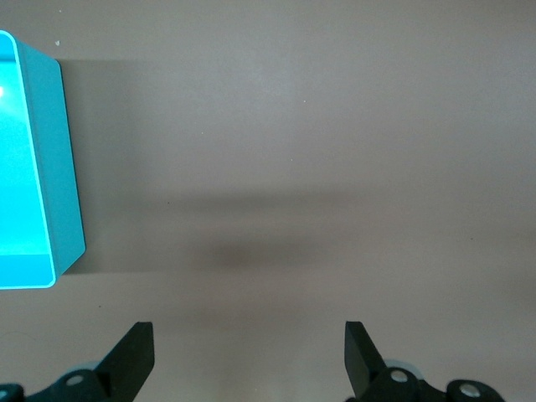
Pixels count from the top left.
What's the approach distance from the fingertips to the teal bin @ [62, 185] in inches? -> ~12.4 inches
The teal bin @ [62, 185] left of the gripper? Write 1 for yes and 0 for no. -> 1
From the camera's perspective on the wrist, up or down to point at the teal bin @ [62, 185]? -> up
